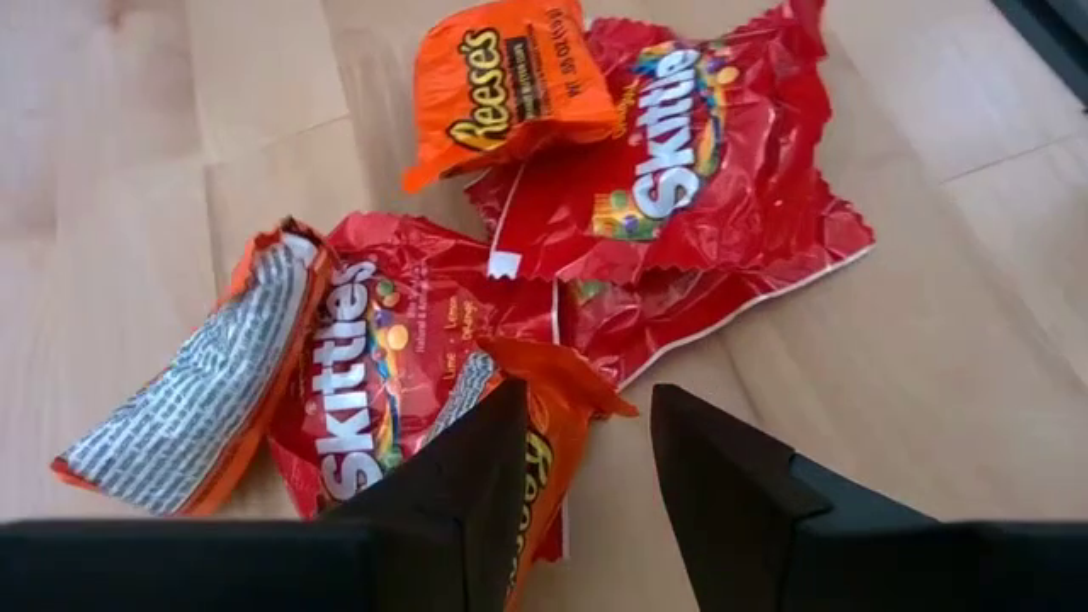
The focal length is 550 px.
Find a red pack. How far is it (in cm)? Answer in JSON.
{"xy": [429, 260], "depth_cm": 12.9}
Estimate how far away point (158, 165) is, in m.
0.15
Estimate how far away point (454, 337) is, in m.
0.12
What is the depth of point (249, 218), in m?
0.14
